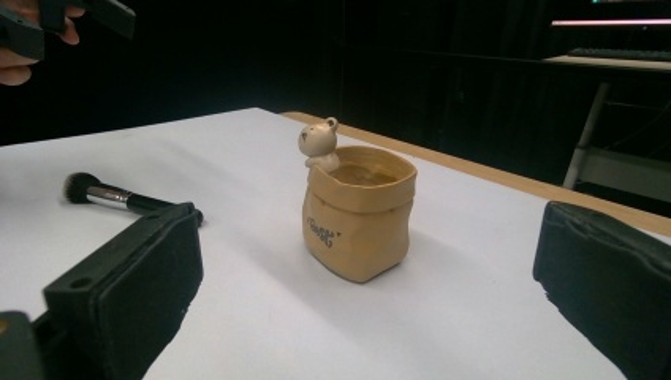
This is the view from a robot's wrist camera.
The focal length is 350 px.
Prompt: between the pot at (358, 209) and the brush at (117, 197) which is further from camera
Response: brush

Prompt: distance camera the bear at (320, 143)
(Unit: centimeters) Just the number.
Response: 23.3

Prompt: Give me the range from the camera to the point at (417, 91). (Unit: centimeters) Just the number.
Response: 158.5

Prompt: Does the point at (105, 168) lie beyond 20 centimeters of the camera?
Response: yes

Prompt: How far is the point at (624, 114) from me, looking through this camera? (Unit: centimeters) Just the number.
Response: 143.3

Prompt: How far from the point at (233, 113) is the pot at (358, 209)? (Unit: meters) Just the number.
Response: 0.537

